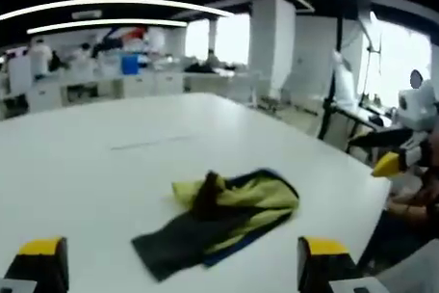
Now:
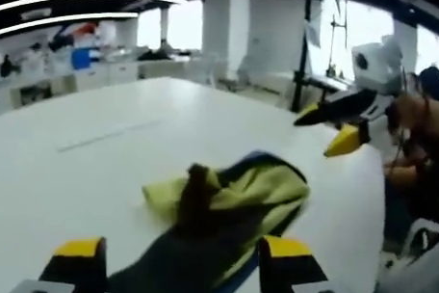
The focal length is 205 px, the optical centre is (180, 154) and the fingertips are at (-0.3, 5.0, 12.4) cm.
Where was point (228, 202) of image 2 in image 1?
[229, 201]
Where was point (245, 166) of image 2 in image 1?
[249, 177]
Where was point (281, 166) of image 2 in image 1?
[276, 180]
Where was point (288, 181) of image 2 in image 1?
[280, 193]
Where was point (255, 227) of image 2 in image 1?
[245, 221]
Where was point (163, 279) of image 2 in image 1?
[173, 242]
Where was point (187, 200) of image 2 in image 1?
[201, 195]
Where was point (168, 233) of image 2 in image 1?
[184, 215]
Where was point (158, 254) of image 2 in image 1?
[173, 227]
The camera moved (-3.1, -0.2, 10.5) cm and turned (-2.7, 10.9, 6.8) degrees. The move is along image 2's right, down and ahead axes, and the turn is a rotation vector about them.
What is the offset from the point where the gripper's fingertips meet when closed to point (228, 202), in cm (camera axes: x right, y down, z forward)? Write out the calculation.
Same point in image 1: (229, 201)
Lens distortion: small
With the camera's turn undone = (229, 201) rotated by (2.7, -10.9, -6.8) degrees = (193, 186)
Parallax in x = 193 - 228 = -35 px
Pixels from centre = 193 - 180 = 13 px
Depth = (focal length × move right - pixels from centre × move ahead) / parallax = (205 × (-3.1) - 13 × 10.5) / (-35) = (-635.5 - 136.5) / (-35) = -772 / (-35) = 22.1 cm
Right of the camera ≈ 5.3 cm
Down from the camera ≈ 5.5 cm
From the fingertips = (right, down, depth) - fingertips = (5.3, 5.5, 22.1) - (-0.3, 5.0, 12.4) = (5.6, 0.5, 9.7) cm
Between the fingers? no
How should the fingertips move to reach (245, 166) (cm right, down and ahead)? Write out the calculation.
Same point in image 1: (249, 177)
Lens distortion: small
With the camera's turn undone = (249, 177) rotated by (2.7, -10.9, -6.8) degrees = (209, 161)
Parallax in x = 209 - 245 = -36 px
Pixels from centre = 209 - 180 = 29 px
Depth = (focal length × move right - pixels from centre × move ahead) / parallax = (205 × (-3.1) - 29 × 10.5) / (-36) = (-635.5 - 304.5) / (-36) = -940 / (-36) = 26.1 cm
Right of the camera = (x - centre x) × depth / focal length = (245 - 180) × 26.1 / 205 = 8.3 cm
Down from the camera = (y - centre y) × depth / focal length = (166 - 154) × 26.1 / 205 = 1.5 cm
From the fingertips = (right, down, depth) - fingertips = (8.3, 1.5, 26.1) - (-0.3, 5.0, 12.4) = (8.6, -3.5, 13.7) cm
Between the fingers? no
